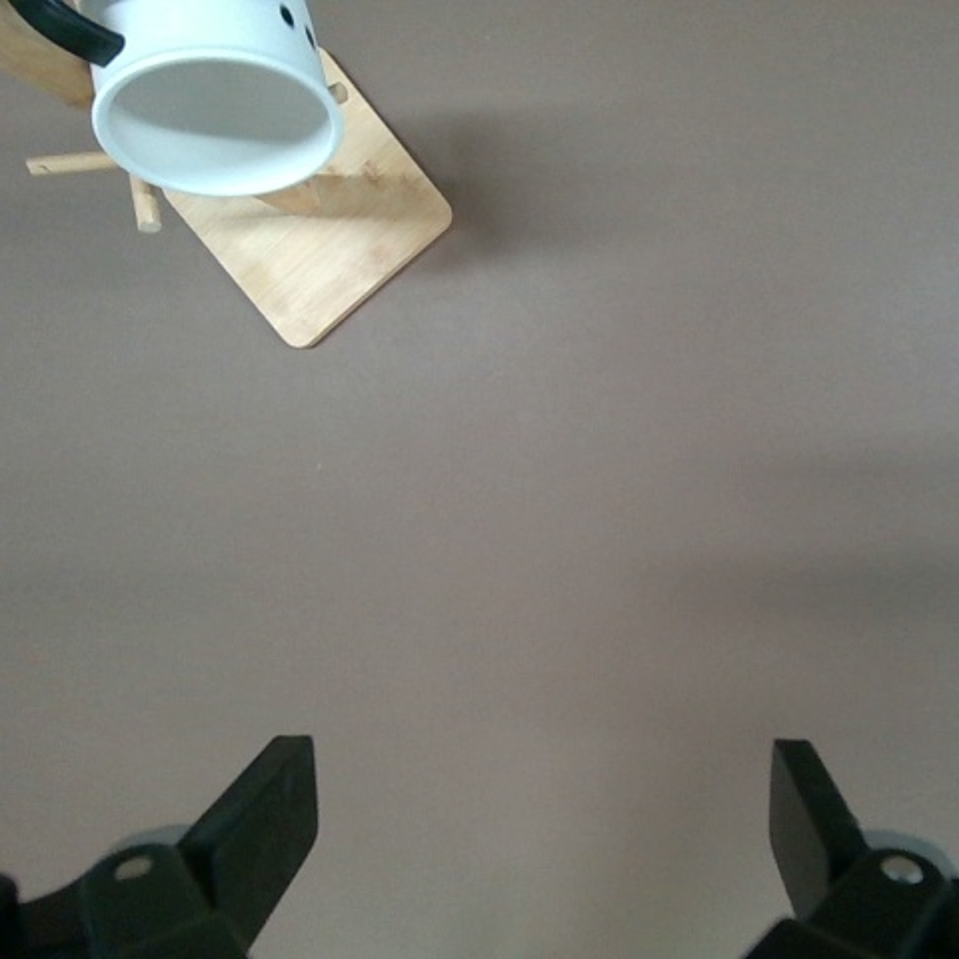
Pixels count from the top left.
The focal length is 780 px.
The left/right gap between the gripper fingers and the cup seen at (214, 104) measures 14.4 centimeters to the left.
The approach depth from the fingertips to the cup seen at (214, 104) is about 16.9 centimeters.
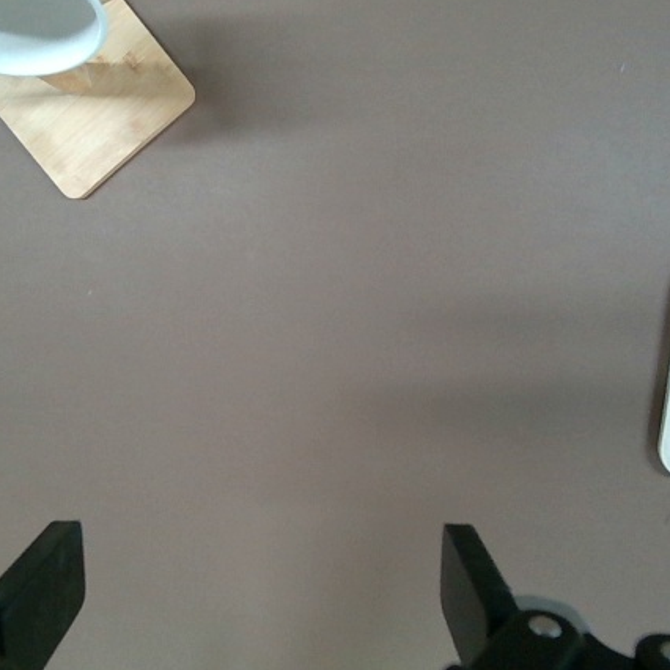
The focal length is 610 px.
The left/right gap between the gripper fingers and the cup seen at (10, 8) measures 14.5 centimeters to the left.
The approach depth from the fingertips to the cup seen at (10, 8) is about 17.7 centimeters.
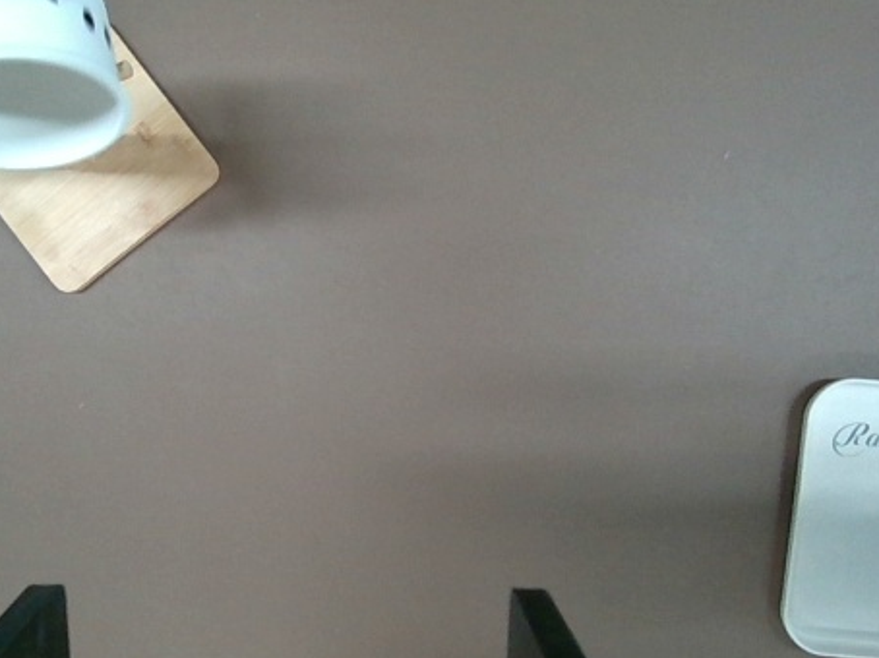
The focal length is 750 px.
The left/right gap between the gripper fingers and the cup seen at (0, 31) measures 12.4 centimeters to the left.
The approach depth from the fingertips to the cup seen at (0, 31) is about 15.0 centimeters.
